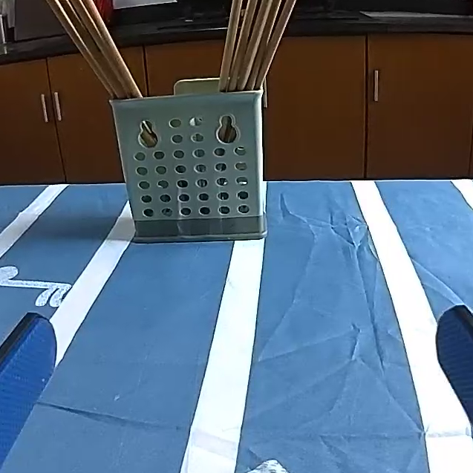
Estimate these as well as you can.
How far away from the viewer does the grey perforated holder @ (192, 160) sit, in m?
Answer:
0.412
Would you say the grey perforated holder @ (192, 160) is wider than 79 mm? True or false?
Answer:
True
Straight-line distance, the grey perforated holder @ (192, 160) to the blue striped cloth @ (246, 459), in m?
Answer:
0.264
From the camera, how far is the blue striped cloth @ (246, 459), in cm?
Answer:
21.5
